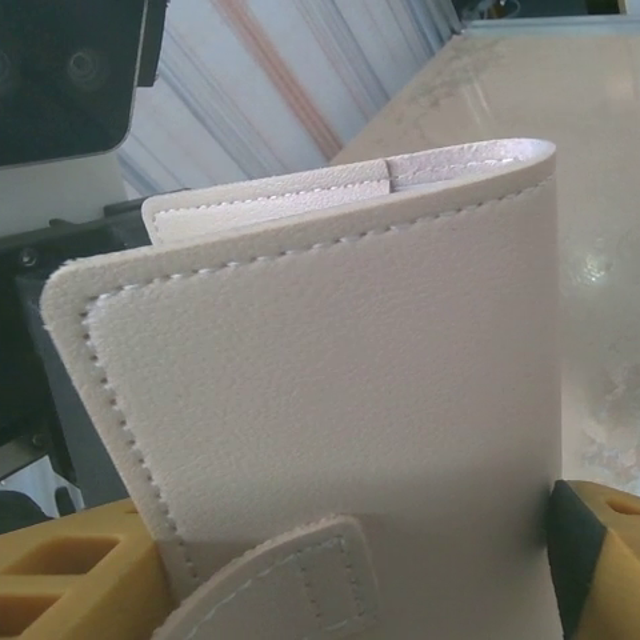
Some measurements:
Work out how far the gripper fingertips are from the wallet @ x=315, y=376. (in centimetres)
4.0

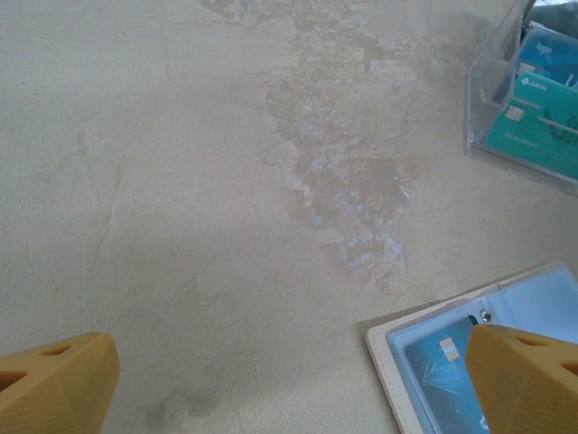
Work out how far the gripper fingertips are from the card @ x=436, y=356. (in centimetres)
13.0

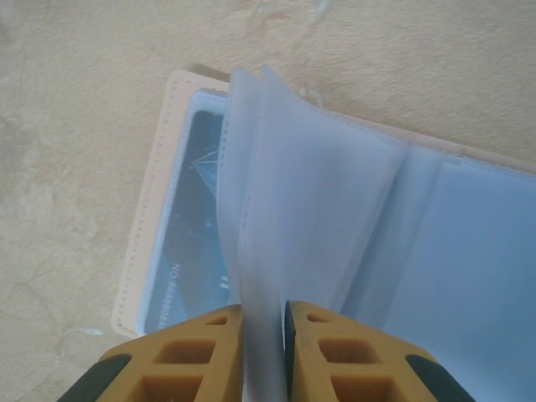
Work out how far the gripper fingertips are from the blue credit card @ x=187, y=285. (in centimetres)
4.0

